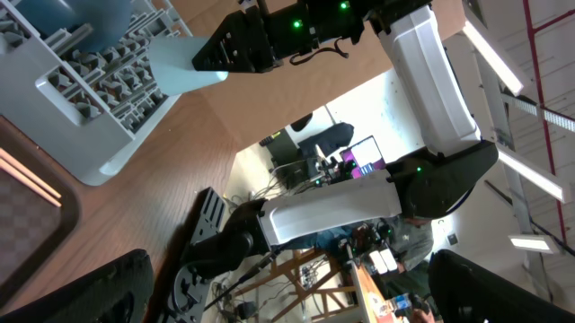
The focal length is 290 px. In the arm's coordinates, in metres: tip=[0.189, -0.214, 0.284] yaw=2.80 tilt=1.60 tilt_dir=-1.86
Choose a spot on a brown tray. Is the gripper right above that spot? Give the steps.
Brown tray: pixel (37, 223)
Where the gripper would land: below the picture
Error right in the picture ≈ -0.037 m
Error up in the picture ≈ 0.183 m
Picture right, in the arm's axes = (cos(yaw), sin(yaw)) = (cos(2.80), sin(2.80)) = (-0.942, 0.335)
Picture up, in the arm's axes = (-sin(yaw), cos(yaw)) = (-0.335, -0.942)
Move = error right · picture right + error up · picture up = -0.037 · (-0.942, 0.335) + 0.183 · (-0.335, -0.942) = (-0.026, -0.185) m
New position = tip + move = (0.189, -0.214) + (-0.026, -0.185) = (0.163, -0.399) m
Length of the move = √((-0.026)² + (-0.185)²) = 0.187 m
Lined up (within 0.02 m)? 0.187 ≥ 0.02, so no
